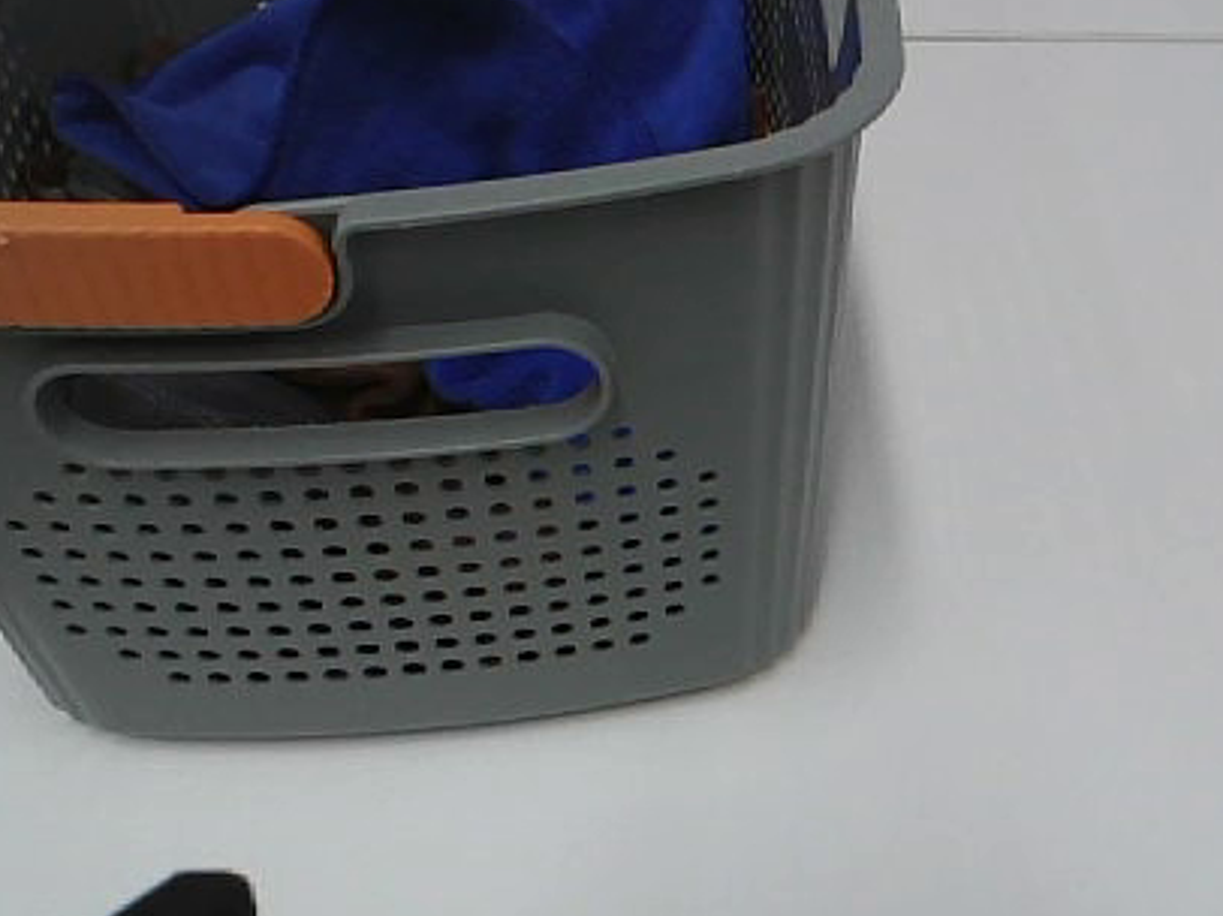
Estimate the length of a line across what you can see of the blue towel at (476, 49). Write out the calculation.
Actual size ≈ 22.7 cm
Endpoints: (56, 94), (742, 21)
Apparent size = √((742 - 56)² + (94 - 21)²) = 690 px
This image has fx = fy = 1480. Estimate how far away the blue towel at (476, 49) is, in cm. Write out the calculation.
Depth = focal length × actual size / apparent size = 1480 × 22.7 / 690 = 48.7 cm
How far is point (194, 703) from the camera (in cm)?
40.6
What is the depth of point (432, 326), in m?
0.303
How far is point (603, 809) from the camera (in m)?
0.418
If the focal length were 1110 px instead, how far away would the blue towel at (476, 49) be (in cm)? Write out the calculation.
Depth = focal length × actual size / apparent size = 1110 × 22.7 / 690 = 36.5 cm
